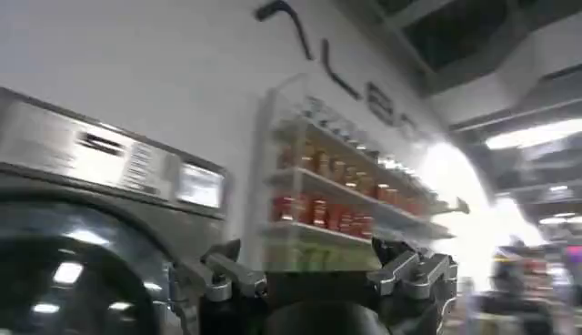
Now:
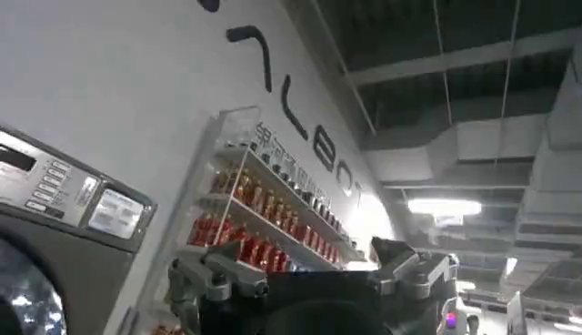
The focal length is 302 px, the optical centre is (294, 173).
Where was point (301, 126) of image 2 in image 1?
[352, 88]
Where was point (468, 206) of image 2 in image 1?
[569, 126]
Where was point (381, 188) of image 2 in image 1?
[452, 133]
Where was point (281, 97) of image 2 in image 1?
[323, 63]
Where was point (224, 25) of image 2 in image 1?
[252, 6]
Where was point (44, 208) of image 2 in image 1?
[138, 186]
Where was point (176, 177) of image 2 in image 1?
[244, 162]
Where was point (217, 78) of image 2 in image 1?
[258, 60]
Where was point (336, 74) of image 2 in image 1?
[374, 23]
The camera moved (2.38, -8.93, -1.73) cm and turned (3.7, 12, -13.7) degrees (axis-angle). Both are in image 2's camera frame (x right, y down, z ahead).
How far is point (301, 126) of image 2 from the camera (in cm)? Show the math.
Match in image 1: (352, 88)
Lens distortion: small
Corrected for the turn = (352, 88) rotated by (-3.7, -12, 13.7) degrees = (304, 118)
Parallax in y = 118 - 126 = -8 px, too small to triangulate
Depth by eye ≈ 310.9 cm
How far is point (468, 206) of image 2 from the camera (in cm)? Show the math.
Match in image 1: (569, 126)
Lens distortion: small
Corrected for the turn = (569, 126) rotated by (-3.7, -12, 13.7) degrees = (471, 201)
Parallax in y = 201 - 206 = -5 px, too small to triangulate
Depth by eye ≈ 529.3 cm
